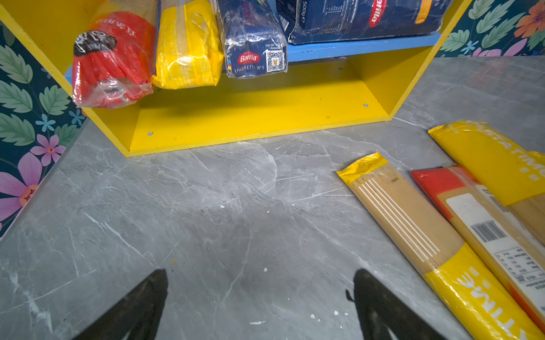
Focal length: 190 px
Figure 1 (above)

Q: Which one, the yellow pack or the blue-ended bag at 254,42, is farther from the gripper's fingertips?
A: yellow pack
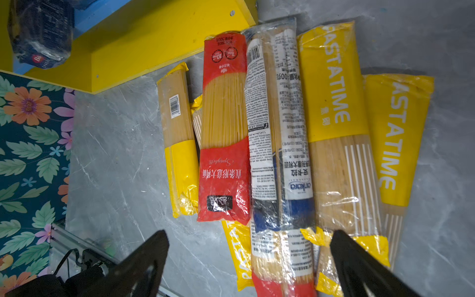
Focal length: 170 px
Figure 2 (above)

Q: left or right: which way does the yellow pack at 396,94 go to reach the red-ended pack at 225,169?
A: left
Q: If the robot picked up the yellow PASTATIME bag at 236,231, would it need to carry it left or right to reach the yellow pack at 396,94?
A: right
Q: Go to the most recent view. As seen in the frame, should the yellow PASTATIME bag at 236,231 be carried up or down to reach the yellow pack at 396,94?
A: up
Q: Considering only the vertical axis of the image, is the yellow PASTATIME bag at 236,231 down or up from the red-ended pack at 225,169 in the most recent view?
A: down
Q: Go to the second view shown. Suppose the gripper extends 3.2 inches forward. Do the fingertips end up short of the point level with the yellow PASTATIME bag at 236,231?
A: Yes
